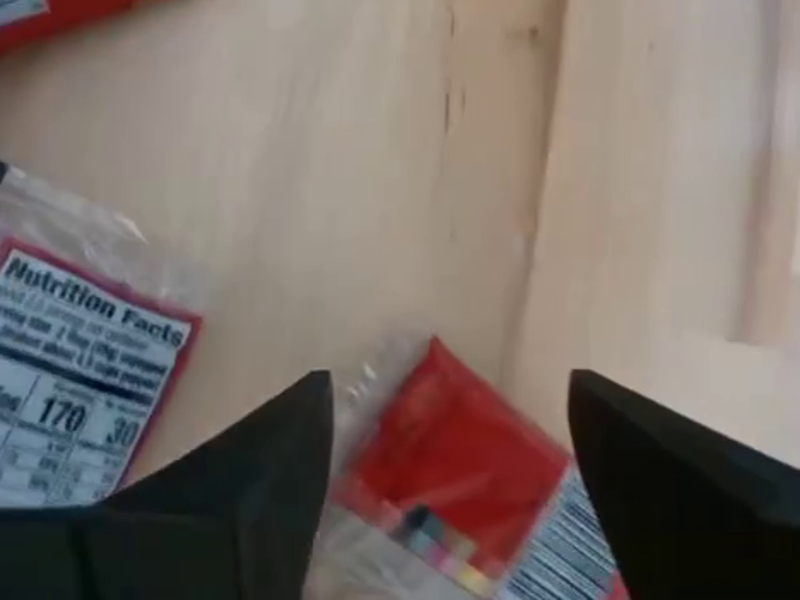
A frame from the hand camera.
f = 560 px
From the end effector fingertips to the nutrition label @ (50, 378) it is 8.4 centimeters.
